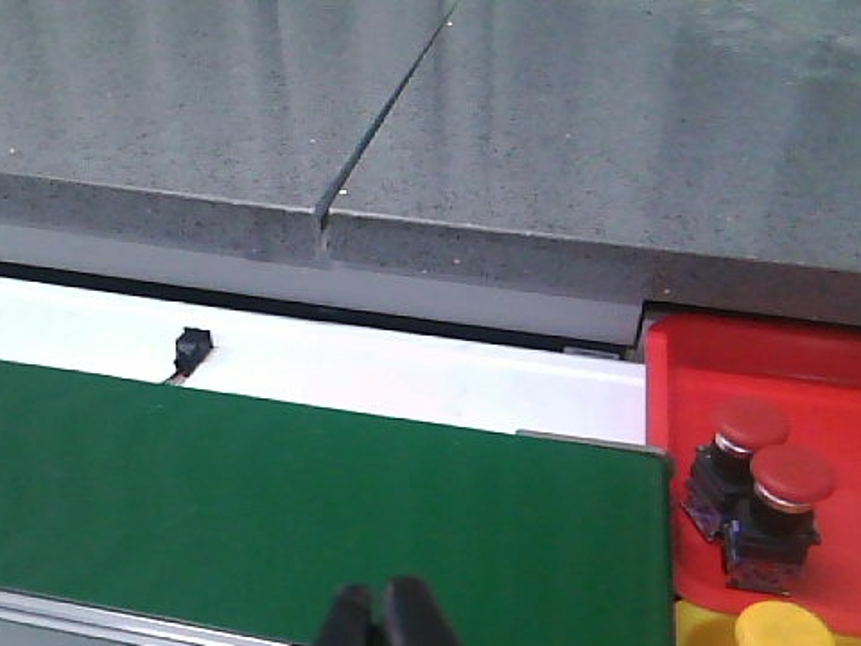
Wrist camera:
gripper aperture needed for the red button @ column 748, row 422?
The true width of the red button @ column 748, row 422 is 1.4 inches.
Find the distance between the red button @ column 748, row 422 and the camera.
Along the camera's viewing axis, the red button @ column 748, row 422 is 17.7 inches out.
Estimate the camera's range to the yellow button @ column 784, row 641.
The yellow button @ column 784, row 641 lies at roughly 13.8 inches from the camera.
